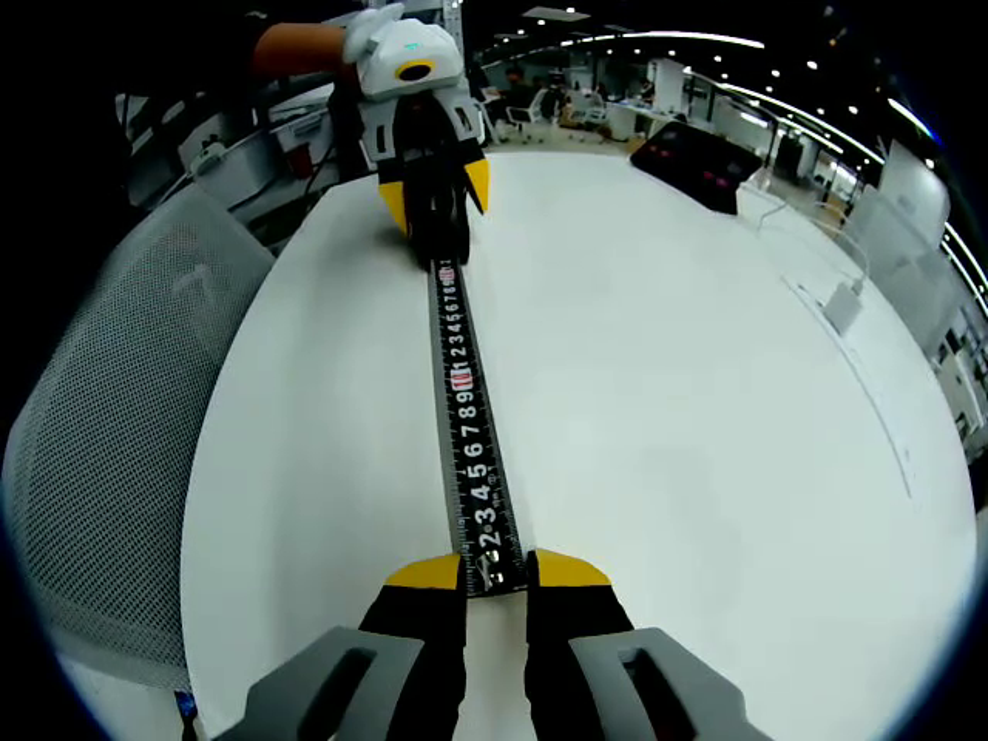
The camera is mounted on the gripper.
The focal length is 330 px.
Question: Can the hand, opened 1 cm, get around the black tape measure located at (482,516)?
Answer: No

Question: I want to know how far the black tape measure located at (482,516) is from the camera. Use cm. Roughly is fine. Leave out the unit.
Answer: 12

